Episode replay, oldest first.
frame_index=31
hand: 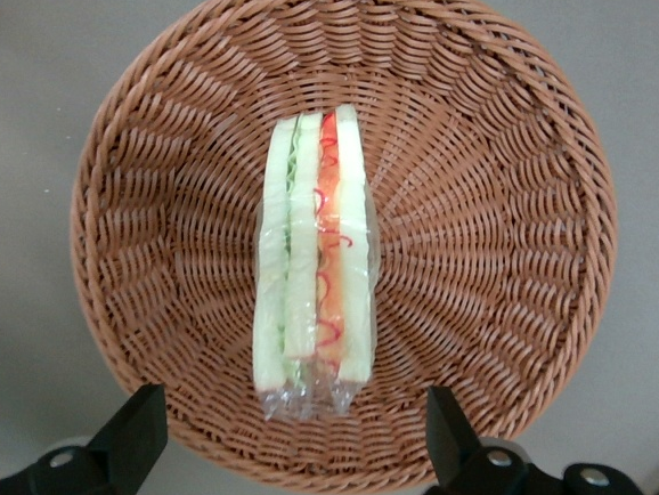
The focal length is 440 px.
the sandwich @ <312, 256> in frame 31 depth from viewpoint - 19.3 cm.
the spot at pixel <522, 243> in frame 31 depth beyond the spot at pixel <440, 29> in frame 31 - 5.1 cm.
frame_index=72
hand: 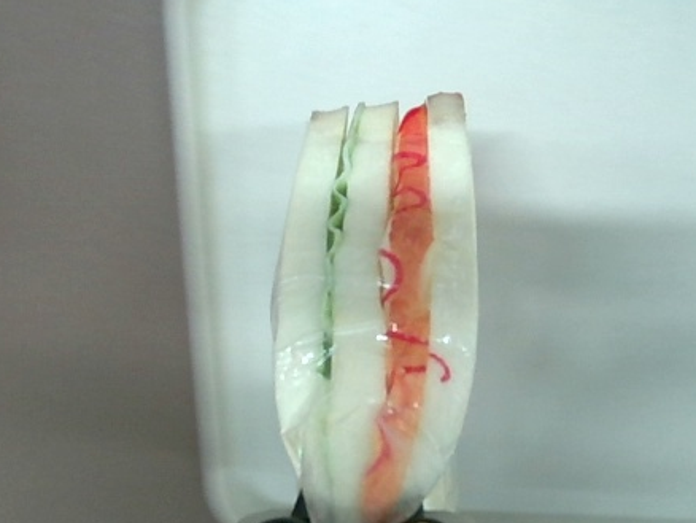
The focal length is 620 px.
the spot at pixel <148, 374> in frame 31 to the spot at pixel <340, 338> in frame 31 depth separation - 9.0 cm.
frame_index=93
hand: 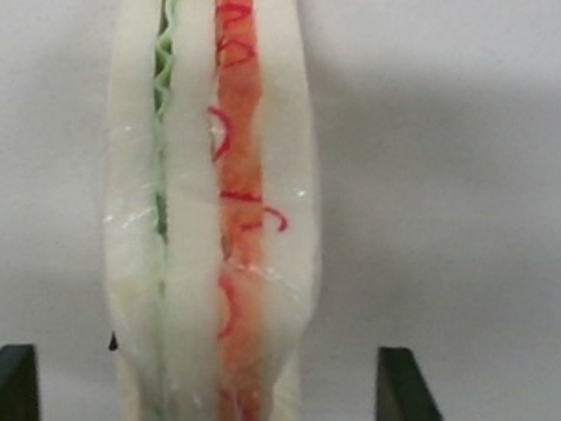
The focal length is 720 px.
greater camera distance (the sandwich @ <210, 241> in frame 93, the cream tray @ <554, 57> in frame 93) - The cream tray.
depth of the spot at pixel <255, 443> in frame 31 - 27.8 cm.
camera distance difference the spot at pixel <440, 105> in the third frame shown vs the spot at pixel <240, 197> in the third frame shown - 6.2 cm.
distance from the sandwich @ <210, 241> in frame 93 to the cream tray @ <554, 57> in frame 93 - 12.8 cm.
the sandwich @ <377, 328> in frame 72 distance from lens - 14.8 cm.
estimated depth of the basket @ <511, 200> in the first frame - 26.9 cm.
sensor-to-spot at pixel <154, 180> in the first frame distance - 26.2 cm.
